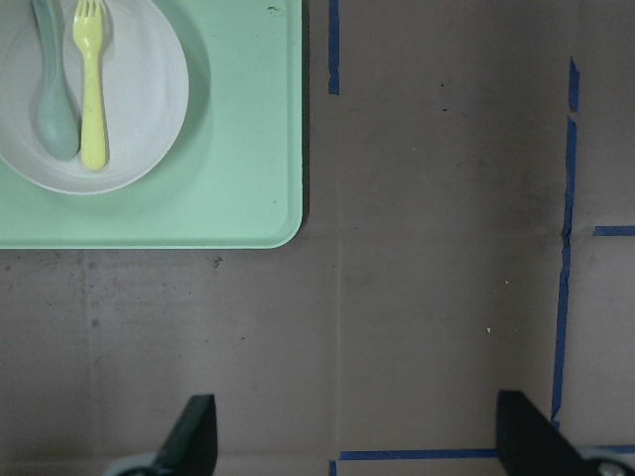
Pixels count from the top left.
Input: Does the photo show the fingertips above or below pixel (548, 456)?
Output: above
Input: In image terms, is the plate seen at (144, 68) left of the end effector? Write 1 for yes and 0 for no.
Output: 1
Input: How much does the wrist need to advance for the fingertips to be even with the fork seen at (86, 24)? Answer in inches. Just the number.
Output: 10.9
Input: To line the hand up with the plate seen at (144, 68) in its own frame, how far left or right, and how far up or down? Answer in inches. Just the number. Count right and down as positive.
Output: [-7.1, -7.6]
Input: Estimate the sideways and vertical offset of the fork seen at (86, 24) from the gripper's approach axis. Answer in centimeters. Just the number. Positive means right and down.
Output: [-22.5, -22.8]
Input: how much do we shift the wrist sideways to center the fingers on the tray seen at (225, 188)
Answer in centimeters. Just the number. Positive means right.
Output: -10.5
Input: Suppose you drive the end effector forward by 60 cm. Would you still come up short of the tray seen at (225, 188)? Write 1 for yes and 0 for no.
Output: 0
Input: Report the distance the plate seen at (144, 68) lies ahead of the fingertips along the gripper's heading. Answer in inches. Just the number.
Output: 11.5
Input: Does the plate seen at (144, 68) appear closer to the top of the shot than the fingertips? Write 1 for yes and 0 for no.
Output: 1
